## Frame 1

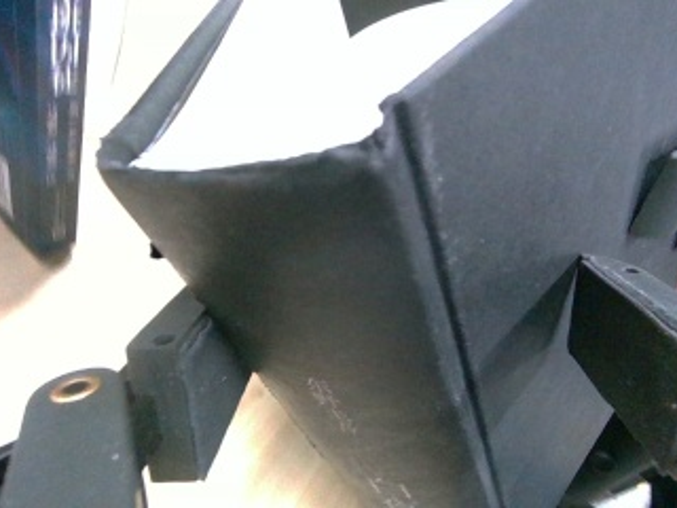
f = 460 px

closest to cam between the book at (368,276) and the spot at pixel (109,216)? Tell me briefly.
Going with the book at (368,276).

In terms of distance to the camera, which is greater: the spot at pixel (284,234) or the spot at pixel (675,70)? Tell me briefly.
The spot at pixel (675,70), I'd say.

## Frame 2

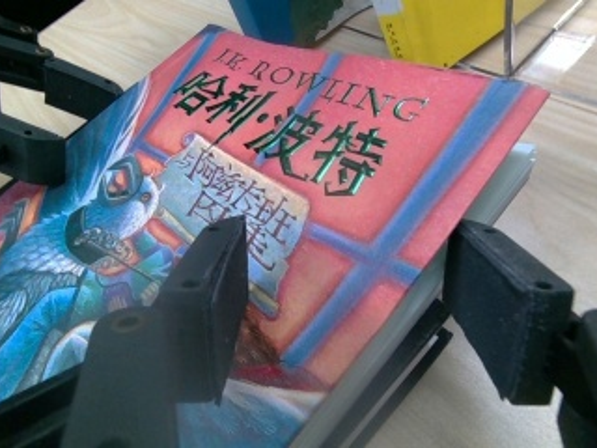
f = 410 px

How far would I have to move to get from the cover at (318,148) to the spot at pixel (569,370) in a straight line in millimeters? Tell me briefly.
Straight line: 85 millimetres.

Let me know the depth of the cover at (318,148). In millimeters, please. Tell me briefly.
Around 124 millimetres.

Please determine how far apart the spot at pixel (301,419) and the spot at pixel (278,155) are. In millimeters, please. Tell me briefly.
roughly 83 millimetres

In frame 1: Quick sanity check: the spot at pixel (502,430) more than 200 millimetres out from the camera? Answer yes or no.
No

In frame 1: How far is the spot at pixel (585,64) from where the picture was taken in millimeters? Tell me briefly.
That's 63 millimetres.

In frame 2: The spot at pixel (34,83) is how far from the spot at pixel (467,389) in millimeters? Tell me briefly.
Just about 236 millimetres.

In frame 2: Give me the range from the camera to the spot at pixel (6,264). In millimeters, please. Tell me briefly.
It's roughly 156 millimetres from the lens.

